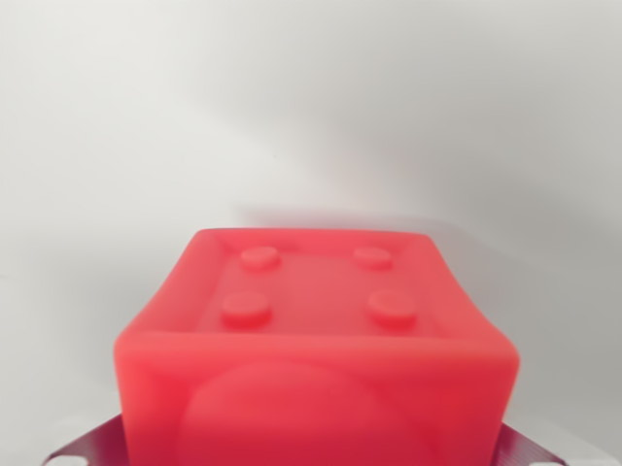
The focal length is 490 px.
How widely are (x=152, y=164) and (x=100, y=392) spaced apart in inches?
2.97

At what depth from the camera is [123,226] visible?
0.140 m

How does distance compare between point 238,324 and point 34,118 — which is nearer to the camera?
point 238,324

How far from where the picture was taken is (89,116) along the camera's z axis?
0.132 m

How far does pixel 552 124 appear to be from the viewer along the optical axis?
13.2 centimetres

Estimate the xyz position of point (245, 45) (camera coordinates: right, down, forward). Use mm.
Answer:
(-19, -48, 126)

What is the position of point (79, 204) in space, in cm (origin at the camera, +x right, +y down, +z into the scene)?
(-6.7, -0.8, 13.8)

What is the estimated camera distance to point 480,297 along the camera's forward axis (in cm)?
14.6

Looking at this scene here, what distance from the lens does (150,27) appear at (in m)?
0.125

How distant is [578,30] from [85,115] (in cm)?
12.9

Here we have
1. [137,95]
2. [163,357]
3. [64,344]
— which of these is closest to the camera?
[163,357]

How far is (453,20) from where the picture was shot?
0.408 feet

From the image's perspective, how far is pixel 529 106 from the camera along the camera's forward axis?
0.130 m

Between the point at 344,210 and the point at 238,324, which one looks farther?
the point at 344,210

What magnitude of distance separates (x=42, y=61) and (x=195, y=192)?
0.166 feet

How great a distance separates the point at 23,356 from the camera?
0.152 m

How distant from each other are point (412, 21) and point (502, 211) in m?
0.056

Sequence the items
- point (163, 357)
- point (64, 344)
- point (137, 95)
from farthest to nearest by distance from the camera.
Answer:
point (64, 344), point (137, 95), point (163, 357)

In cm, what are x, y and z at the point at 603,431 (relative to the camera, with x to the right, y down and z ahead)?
(9.1, 6.3, 15.9)

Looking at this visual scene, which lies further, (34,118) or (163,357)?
(34,118)

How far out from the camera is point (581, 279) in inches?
5.68
